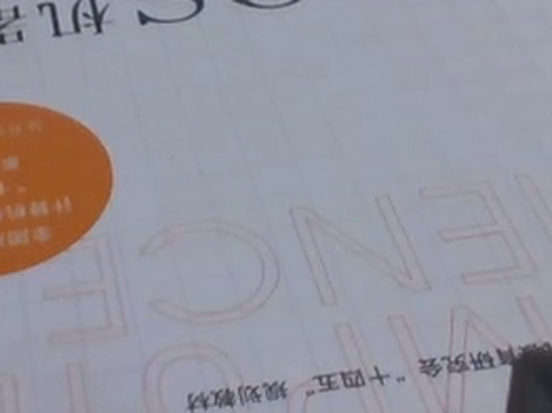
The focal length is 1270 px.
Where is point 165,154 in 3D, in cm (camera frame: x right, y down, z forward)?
(-2.1, -1.0, 24.3)

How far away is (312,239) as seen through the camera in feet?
0.744

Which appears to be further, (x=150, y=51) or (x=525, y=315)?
(x=150, y=51)

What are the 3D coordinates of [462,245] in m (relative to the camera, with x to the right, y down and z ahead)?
(0.032, 0.007, 0.227)

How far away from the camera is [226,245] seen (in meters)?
0.225

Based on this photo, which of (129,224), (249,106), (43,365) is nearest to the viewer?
(43,365)

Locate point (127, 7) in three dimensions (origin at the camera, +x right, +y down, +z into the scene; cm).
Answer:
(-3.3, -4.5, 28.2)

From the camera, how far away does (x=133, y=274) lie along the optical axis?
0.219 m

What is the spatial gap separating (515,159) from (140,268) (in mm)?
74

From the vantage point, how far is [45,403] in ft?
0.648

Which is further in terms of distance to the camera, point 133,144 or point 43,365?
point 133,144

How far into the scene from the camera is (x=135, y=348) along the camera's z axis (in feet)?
0.678

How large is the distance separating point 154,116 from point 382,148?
0.147ft

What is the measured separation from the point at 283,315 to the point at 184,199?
0.034 m

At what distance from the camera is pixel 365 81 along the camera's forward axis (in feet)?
0.859

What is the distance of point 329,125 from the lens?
251 mm

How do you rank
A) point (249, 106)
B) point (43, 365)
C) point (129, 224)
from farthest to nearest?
point (249, 106) → point (129, 224) → point (43, 365)

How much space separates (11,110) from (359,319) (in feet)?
0.284

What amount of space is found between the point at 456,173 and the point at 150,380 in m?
0.074

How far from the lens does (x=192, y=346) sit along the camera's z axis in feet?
0.680

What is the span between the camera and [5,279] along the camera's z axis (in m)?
0.218

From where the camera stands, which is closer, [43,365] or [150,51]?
[43,365]
